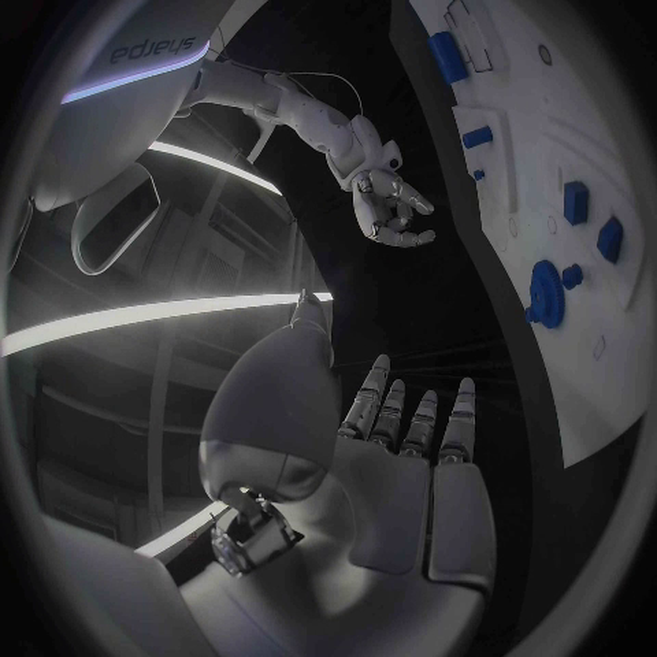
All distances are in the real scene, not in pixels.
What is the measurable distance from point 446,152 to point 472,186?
0.550ft

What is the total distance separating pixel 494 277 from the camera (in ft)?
0.92

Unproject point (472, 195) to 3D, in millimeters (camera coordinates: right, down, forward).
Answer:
(319, -239, 300)

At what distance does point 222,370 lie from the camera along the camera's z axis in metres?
2.23

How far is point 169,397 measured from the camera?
60.97 inches

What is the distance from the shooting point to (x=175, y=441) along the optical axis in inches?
65.72

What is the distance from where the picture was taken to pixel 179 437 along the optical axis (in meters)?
1.73

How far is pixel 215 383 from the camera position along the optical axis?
2.15 m

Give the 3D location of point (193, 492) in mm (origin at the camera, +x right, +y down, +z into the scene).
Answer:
(-1817, 1740, 1654)

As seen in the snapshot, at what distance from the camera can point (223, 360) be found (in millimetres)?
2230

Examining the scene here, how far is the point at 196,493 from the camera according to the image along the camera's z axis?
168.7 cm

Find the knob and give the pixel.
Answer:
[546, 293]
